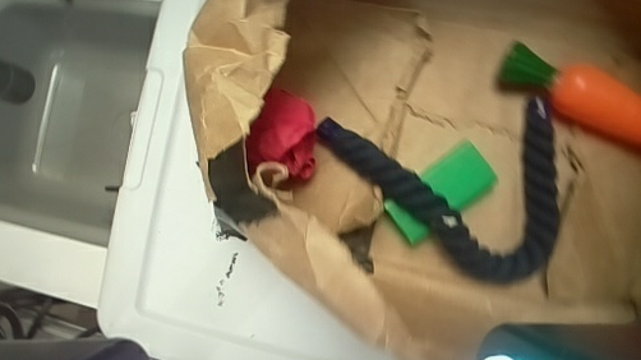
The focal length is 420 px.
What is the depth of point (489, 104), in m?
0.26
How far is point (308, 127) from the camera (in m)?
0.22
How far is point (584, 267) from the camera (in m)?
0.24
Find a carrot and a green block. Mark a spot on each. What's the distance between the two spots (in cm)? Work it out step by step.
Carrot: at (585, 95), depth ≈ 22.6 cm
Green block: at (460, 178), depth ≈ 24.1 cm
Difference in the image plane ≈ 8.2 cm
Depth difference = 24.1 - 22.6 = 1.5 cm
Total distance = √(difference in the image plane² + depth difference²) = √(8.2² + 1.5²) = 8.3 cm
